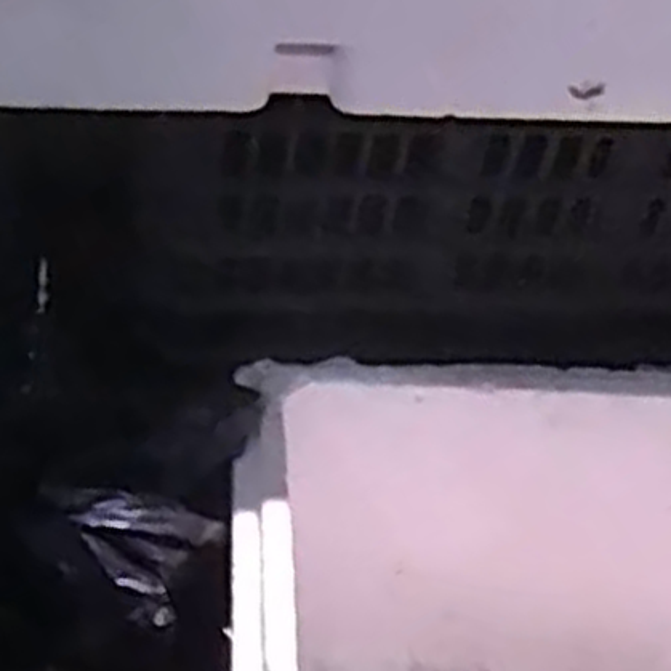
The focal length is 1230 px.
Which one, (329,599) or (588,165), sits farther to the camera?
(329,599)

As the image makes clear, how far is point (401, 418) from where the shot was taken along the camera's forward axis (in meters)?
0.778

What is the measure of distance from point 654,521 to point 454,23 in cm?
43.9

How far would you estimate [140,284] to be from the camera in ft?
2.390

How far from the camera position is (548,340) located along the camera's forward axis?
80.9 centimetres

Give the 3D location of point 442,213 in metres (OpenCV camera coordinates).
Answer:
(0.062, -0.071, 0.721)

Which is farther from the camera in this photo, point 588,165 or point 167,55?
point 588,165

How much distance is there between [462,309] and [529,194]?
94 millimetres

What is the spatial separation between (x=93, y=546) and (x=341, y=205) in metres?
0.236

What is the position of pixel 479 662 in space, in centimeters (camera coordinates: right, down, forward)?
(10.2, 23.5, 93.8)

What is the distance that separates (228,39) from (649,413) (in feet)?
1.316

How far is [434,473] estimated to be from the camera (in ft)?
2.684

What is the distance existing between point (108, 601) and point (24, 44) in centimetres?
29.8

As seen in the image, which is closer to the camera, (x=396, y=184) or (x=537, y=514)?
(x=396, y=184)

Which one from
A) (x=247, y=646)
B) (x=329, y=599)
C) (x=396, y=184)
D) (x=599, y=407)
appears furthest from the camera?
(x=329, y=599)

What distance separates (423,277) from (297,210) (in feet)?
0.323

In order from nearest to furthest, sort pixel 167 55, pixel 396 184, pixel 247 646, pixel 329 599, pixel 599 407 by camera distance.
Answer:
pixel 167 55 → pixel 247 646 → pixel 396 184 → pixel 599 407 → pixel 329 599

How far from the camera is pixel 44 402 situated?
73.1 cm

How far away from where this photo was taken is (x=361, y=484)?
814 millimetres

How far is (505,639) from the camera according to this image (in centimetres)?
93.0

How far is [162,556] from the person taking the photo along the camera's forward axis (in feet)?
2.093

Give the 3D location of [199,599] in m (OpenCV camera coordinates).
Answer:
(-0.078, 0.149, 0.713)

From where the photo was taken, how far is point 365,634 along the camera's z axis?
3.002 ft
